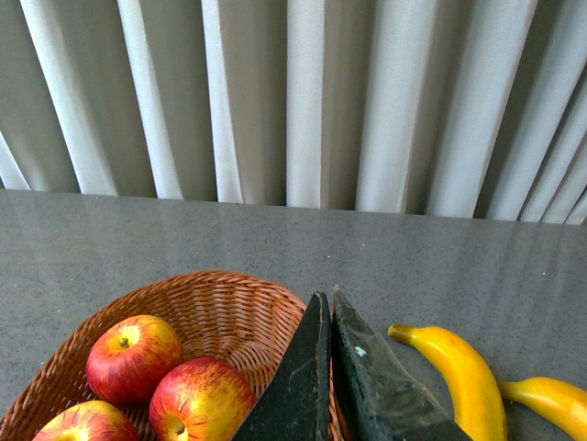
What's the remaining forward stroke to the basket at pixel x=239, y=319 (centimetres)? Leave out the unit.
22
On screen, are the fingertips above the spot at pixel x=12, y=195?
no
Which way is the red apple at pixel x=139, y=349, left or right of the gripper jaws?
left
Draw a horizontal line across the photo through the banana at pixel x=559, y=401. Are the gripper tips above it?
yes
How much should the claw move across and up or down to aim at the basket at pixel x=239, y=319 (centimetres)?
left by 7, then down by 22
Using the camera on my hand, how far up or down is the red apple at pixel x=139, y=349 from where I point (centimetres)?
down by 17
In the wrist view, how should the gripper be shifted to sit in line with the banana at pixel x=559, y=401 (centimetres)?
right by 23, then down by 23
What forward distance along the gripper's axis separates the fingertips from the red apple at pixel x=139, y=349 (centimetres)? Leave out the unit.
13
